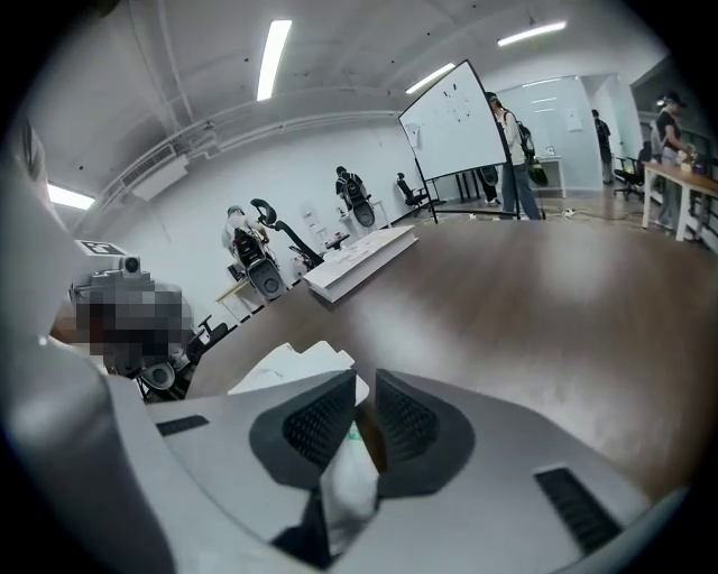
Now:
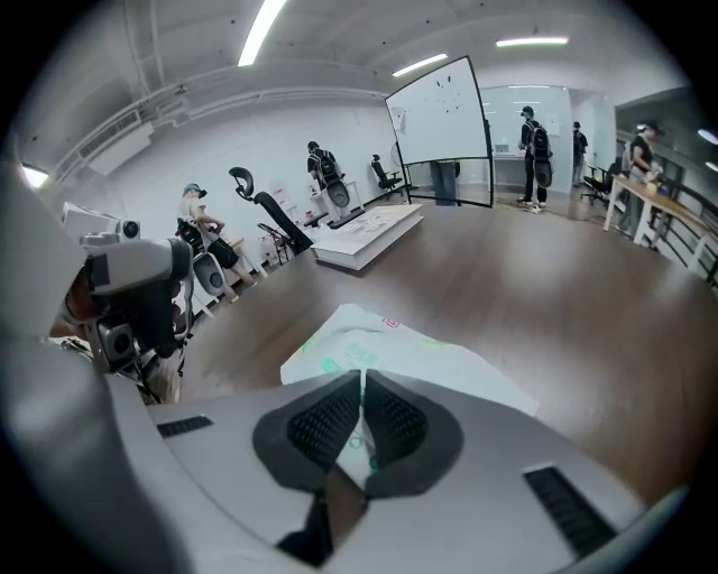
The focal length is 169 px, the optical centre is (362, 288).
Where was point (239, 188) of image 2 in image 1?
[261, 217]
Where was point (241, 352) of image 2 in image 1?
[228, 371]
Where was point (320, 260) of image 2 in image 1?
[311, 289]
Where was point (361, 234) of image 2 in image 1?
[343, 265]
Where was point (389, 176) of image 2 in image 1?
[416, 193]
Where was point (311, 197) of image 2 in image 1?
[340, 219]
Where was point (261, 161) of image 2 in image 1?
[291, 187]
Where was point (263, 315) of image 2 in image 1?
[252, 340]
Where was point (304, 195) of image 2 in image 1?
[334, 217]
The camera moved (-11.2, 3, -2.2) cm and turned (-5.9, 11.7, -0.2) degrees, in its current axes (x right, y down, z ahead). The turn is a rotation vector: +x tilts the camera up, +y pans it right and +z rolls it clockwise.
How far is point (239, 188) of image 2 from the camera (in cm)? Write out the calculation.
Match in image 1: (261, 217)
Lens distortion: too large to triangulate
Depth ≈ 78.8 cm
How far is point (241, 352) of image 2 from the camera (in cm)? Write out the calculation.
Match in image 1: (228, 371)
Lens distortion: too large to triangulate
Depth ≈ 24.0 cm
